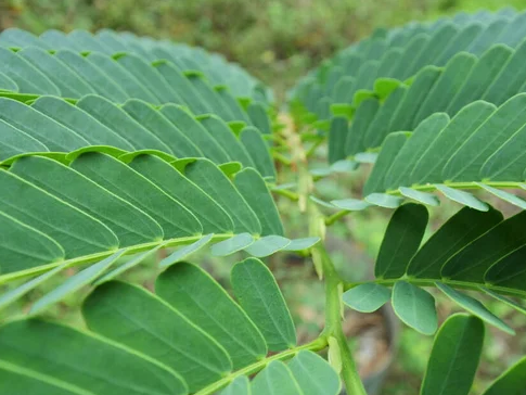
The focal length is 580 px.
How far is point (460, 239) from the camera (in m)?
0.083
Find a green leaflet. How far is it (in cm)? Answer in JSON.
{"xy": [89, 199], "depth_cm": 7.3}
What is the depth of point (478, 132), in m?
0.088
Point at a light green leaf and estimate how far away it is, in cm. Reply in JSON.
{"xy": [155, 332], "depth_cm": 6.5}
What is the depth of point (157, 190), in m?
0.077
